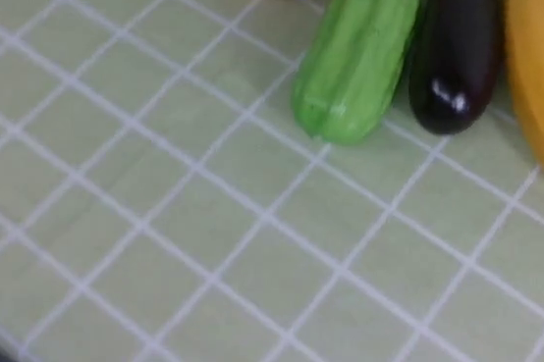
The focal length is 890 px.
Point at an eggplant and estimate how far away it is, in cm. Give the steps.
Position in the image: (460, 35)
Edge pixels: (421, 12), (502, 32)
Size in pixels = sqrt((502 - 421)**2 + (32 - 12)**2) = 83 px
Physical size ~ 4.4 cm
Depth = focal length * physical size / size in pixels = 890 * 4.4 / 83 = 47.2 cm
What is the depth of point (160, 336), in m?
0.42
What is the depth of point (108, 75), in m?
0.50
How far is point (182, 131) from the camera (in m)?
0.47
